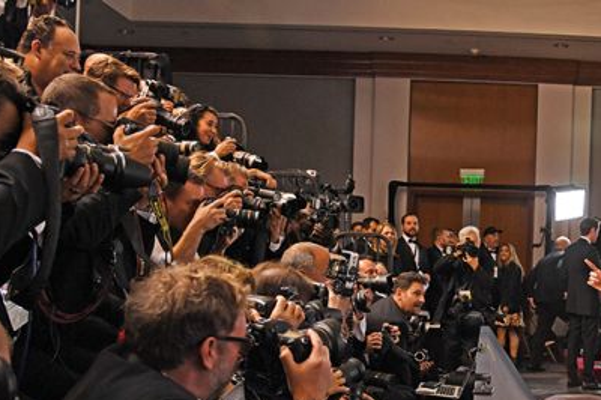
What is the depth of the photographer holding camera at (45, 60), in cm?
301.0
